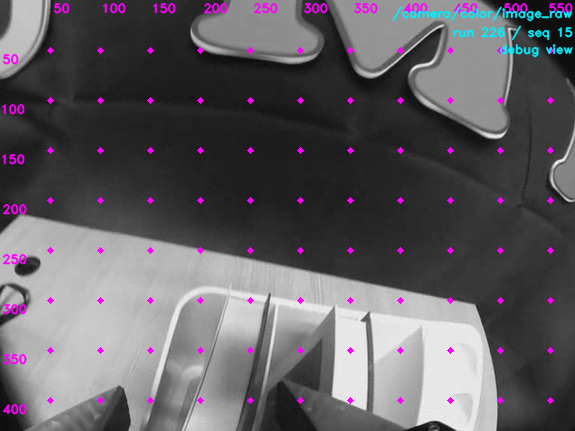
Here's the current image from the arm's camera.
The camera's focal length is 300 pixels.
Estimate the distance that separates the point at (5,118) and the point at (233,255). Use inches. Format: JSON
{"value_in": 19.4}

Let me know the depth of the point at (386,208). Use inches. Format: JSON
{"value_in": 16.2}

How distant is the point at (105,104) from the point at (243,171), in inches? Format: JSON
{"value_in": 8.0}

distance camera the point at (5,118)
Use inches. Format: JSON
{"value_in": 11.0}

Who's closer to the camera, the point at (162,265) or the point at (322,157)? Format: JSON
{"value": "point at (322,157)"}

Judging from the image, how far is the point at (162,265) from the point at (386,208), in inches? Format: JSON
{"value_in": 15.2}

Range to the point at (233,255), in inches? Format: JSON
{"value_in": 20.6}

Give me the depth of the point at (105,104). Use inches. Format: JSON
{"value_in": 11.4}

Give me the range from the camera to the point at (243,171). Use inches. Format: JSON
{"value_in": 14.9}

